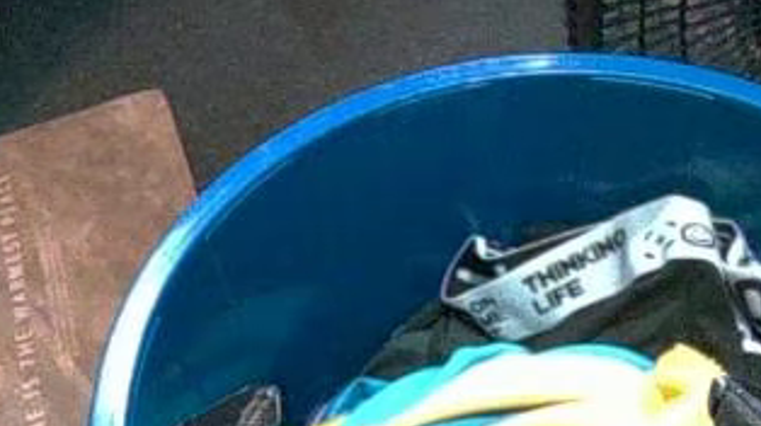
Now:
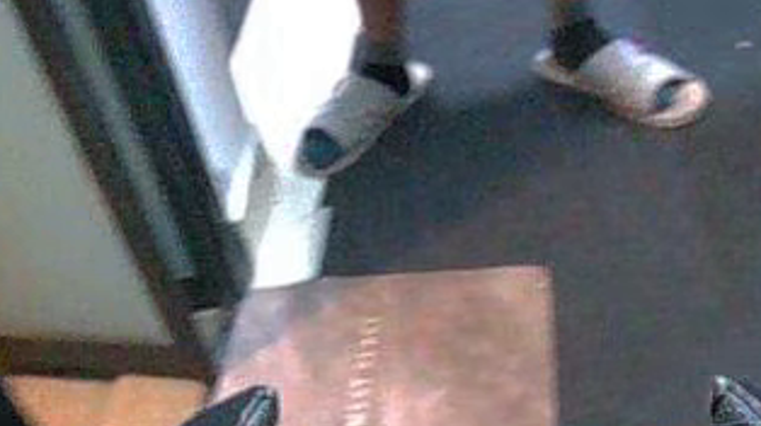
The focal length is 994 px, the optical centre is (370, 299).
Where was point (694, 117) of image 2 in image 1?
out of view
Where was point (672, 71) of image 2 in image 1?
out of view
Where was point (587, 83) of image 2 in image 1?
out of view
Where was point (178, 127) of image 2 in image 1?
out of view
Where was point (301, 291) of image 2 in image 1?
out of view
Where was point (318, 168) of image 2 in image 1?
out of view
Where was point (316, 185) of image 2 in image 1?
out of view
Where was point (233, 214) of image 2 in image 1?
out of view
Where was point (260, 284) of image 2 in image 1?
out of view
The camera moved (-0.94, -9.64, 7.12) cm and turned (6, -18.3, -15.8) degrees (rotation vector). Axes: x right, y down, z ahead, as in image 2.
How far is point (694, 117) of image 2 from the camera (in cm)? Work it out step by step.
Match in image 1: out of view, so can't triangulate
Estimated depth ≈ 127.2 cm
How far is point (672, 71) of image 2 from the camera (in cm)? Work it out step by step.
Match in image 1: out of view, so can't triangulate
Estimated depth ≈ 128.1 cm
